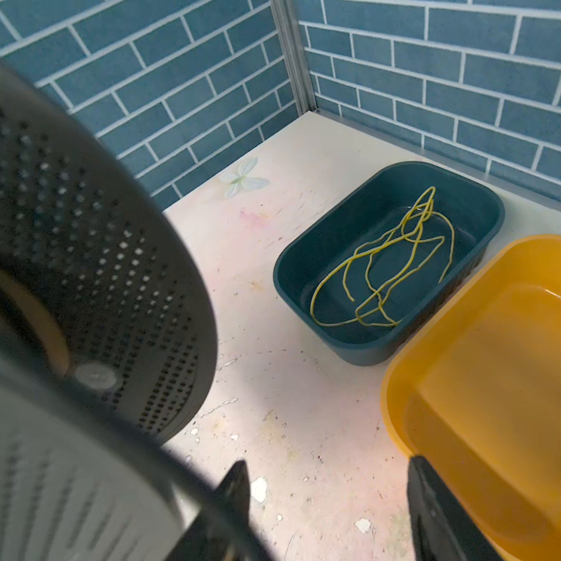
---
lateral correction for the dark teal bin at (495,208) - right
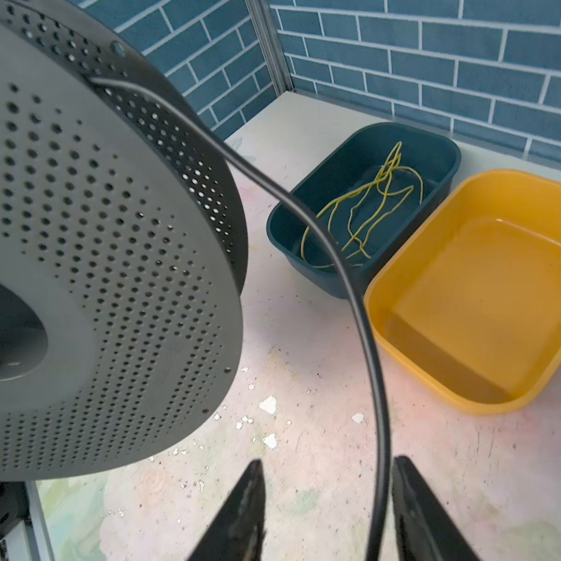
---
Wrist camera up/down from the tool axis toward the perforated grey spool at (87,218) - up
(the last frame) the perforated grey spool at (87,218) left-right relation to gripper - left
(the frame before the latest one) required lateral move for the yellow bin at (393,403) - right
